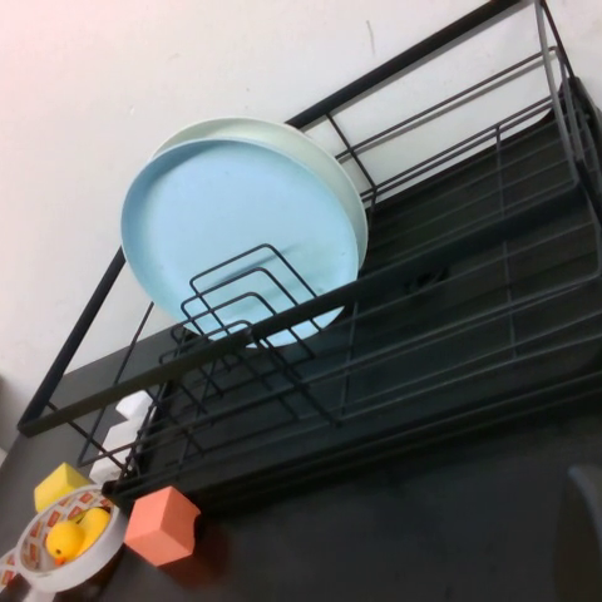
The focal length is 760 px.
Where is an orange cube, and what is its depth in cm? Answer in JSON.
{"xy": [163, 514], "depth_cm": 54.5}
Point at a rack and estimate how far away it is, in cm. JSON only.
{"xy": [434, 360], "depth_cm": 52.6}
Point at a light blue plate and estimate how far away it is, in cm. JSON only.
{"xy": [211, 200], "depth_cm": 58.3}
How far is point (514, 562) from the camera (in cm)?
40.4
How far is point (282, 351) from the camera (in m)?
0.639
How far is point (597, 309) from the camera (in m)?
0.471
